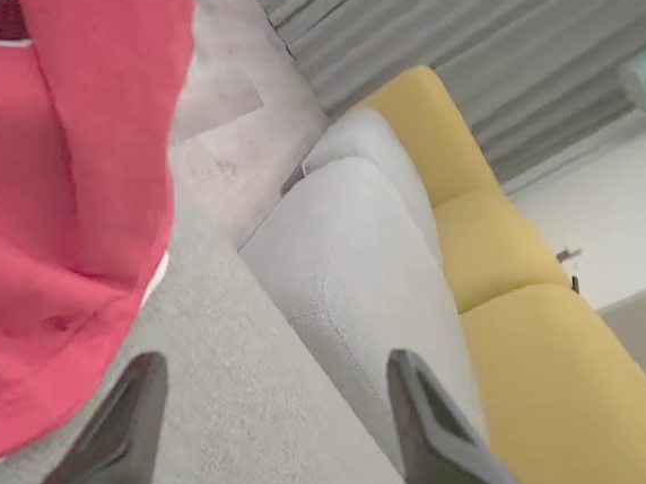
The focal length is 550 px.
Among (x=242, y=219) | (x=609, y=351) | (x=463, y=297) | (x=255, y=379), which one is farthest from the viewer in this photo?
(x=463, y=297)

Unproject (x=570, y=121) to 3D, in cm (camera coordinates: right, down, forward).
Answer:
(148.4, -71.3, 357.9)

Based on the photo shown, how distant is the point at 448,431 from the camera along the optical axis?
0.262ft

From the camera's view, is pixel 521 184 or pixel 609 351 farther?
pixel 521 184

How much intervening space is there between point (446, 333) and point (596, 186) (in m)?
2.065

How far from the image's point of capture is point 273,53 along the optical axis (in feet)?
10.139

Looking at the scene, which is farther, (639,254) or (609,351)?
(639,254)

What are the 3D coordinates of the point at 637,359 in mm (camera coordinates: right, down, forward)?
(894, 336, 1604)

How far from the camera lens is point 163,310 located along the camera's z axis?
26.2 centimetres

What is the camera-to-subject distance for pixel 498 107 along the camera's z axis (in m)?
3.584

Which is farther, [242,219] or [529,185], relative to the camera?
[529,185]

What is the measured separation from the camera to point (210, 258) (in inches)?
13.82

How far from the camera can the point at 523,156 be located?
3.660 metres

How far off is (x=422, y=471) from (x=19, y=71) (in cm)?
13.7

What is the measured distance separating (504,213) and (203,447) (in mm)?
2208

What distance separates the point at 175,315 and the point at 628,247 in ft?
7.372

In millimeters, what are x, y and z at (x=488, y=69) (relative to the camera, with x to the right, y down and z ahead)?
(967, -1006, 3522)

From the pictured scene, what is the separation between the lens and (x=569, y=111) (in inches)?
140.15

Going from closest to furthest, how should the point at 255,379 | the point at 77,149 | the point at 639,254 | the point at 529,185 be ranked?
1. the point at 77,149
2. the point at 255,379
3. the point at 639,254
4. the point at 529,185

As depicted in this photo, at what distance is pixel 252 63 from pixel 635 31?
7.482 ft

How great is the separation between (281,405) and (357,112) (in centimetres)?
235.3

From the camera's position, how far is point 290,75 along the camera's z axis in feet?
10.390

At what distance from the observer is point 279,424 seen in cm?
30.0
